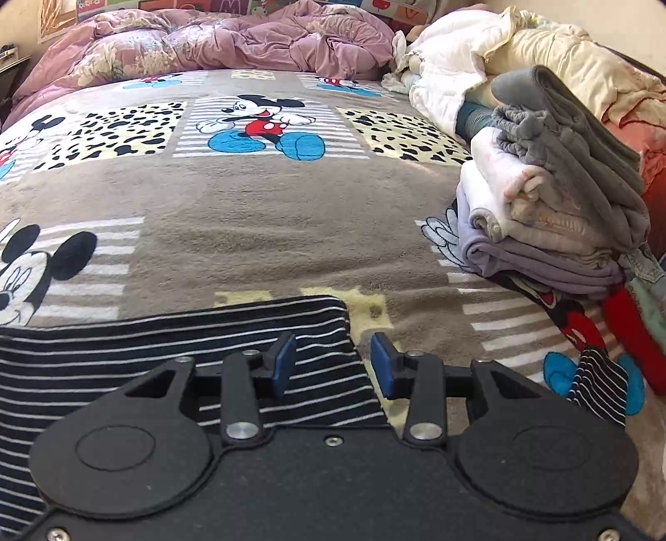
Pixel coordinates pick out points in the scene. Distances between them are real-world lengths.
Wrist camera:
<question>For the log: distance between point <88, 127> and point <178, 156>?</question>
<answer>12.7 inches.</answer>
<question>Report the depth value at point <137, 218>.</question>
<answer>10.8 inches.</answer>
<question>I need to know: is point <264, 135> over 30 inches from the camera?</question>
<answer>No.</answer>
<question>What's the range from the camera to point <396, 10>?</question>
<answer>43.1 inches.</answer>
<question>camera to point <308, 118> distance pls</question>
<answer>22.0 inches.</answer>
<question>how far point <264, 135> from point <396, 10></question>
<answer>50.4 inches.</answer>
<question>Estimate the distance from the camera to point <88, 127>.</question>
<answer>17.2 inches.</answer>
